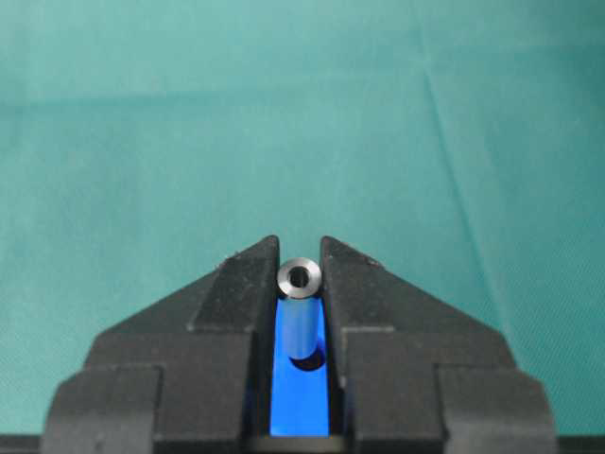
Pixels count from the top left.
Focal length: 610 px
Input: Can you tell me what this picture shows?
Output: Two dark gripper fingers hold a shiny, round-ended rod above a blue block with a dark round hole, against a green surface.
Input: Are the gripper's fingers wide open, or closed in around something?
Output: Closed in around something
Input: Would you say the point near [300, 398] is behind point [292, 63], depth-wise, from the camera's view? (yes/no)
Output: No.
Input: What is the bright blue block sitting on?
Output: The blue block is on a green surface.
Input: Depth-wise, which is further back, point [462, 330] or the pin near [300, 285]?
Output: pin near [300, 285]
